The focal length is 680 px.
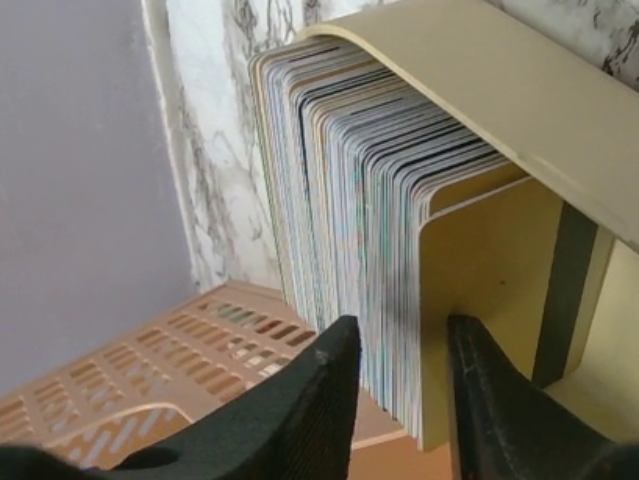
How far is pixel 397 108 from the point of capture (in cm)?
14.0

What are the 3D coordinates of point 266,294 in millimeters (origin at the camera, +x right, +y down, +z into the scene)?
(-30, 33, 421)

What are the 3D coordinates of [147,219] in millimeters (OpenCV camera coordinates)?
(-123, -15, 526)

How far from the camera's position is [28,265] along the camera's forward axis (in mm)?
494

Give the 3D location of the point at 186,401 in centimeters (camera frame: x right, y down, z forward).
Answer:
(-5.7, 7.1, 31.3)

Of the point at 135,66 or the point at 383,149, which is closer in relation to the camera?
the point at 383,149

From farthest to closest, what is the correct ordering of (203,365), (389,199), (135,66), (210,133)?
1. (135,66)
2. (210,133)
3. (203,365)
4. (389,199)

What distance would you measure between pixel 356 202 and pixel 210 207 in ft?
1.08

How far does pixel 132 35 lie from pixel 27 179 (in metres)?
0.11

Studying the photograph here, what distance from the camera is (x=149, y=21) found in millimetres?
404

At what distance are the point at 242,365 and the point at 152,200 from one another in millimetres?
222

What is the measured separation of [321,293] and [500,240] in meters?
0.06

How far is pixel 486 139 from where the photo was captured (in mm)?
121

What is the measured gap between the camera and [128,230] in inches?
20.56

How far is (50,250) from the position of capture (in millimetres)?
497

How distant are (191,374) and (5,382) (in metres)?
0.28

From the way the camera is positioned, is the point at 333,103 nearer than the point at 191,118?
Yes

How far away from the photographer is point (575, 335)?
17.3cm

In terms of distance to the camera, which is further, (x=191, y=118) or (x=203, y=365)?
(x=191, y=118)

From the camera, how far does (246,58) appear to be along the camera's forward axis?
1.011 feet

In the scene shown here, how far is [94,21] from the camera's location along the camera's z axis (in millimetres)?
400

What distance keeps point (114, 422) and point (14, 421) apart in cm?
8.6

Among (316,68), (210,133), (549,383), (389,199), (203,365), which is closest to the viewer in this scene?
(389,199)
